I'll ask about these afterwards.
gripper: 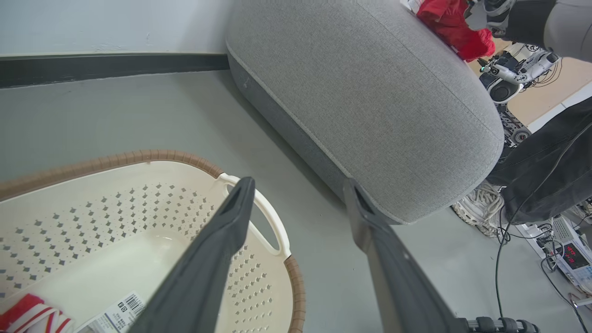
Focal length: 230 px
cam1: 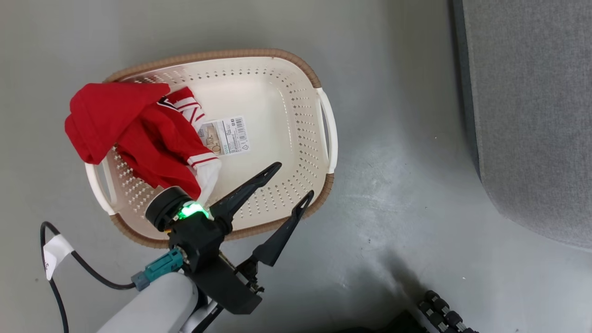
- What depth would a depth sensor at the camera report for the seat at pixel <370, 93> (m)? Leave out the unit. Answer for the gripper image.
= 0.351
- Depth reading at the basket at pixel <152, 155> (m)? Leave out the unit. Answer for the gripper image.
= 0.210
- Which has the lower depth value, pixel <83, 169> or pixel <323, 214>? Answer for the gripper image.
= pixel <83, 169>
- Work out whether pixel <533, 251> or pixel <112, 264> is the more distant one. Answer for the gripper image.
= pixel <533, 251>
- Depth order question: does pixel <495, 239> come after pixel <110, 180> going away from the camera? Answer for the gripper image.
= Yes
